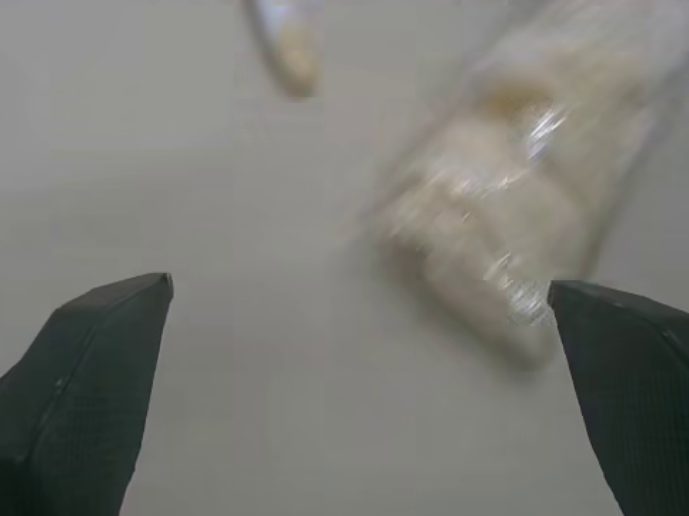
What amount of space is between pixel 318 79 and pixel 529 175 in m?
0.090

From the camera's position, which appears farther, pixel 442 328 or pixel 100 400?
pixel 442 328

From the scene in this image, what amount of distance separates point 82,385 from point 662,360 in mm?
72

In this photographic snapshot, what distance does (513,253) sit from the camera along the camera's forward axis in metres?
0.162

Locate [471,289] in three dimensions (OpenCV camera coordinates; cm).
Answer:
(3.6, 0.9, 16.2)

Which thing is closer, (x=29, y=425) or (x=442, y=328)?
(x=29, y=425)

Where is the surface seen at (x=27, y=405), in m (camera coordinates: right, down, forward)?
(-0.034, 0.016, 0.059)

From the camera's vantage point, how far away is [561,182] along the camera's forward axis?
17.2cm

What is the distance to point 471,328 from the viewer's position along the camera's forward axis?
0.164 meters

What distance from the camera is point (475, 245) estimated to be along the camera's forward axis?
0.533 ft

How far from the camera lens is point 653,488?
71mm

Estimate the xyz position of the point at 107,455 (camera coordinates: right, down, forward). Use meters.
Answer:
(-0.030, 0.025, 0.071)

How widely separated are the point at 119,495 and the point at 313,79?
0.575 feet

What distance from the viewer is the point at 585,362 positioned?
9.1cm

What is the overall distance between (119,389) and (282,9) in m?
0.200

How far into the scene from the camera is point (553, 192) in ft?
0.560

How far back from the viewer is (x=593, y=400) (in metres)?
0.088

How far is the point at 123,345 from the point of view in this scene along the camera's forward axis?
0.253 feet

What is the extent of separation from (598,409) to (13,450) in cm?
7.8

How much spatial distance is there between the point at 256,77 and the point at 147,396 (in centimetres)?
15.6
